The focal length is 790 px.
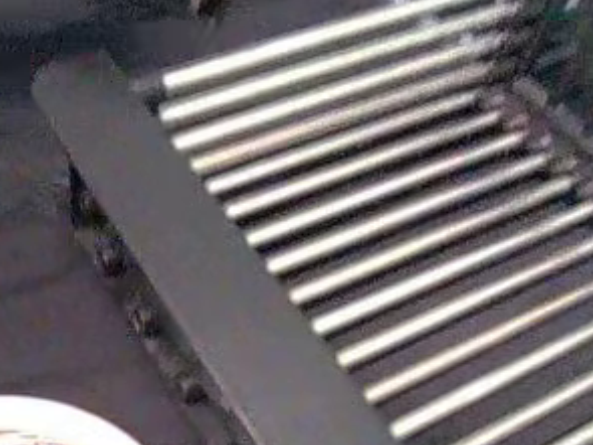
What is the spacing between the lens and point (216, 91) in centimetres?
31.8

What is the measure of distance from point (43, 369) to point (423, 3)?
0.211 metres

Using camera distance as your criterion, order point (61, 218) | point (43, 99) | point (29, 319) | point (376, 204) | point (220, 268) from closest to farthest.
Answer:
1. point (220, 268)
2. point (43, 99)
3. point (29, 319)
4. point (61, 218)
5. point (376, 204)

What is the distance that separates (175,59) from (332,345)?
18.4 cm

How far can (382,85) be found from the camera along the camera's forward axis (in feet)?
1.199

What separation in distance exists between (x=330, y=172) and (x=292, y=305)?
15.6 centimetres

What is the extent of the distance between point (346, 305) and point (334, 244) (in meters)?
0.031

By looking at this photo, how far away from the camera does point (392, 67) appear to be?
1.199 feet

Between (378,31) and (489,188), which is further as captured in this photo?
(489,188)

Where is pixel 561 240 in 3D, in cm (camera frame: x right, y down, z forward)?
(11.5, 0.9, 37.2)

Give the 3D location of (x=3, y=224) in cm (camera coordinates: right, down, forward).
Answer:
(-12.3, 0.0, 32.3)

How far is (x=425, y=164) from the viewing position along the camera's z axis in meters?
0.390

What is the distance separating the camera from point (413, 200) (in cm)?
37.5

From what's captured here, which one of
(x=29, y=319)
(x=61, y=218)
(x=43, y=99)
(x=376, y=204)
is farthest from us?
(x=376, y=204)

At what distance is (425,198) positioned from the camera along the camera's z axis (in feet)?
1.182

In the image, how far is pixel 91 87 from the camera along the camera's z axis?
264 mm

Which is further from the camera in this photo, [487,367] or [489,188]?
[489,188]

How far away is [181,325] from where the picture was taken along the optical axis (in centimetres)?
20.3

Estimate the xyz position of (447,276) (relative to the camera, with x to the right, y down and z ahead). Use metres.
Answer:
(0.060, 0.023, 0.335)

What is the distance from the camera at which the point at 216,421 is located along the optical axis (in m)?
0.274

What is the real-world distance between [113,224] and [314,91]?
0.518 ft

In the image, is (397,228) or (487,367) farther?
(397,228)

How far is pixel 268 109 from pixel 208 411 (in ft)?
0.428
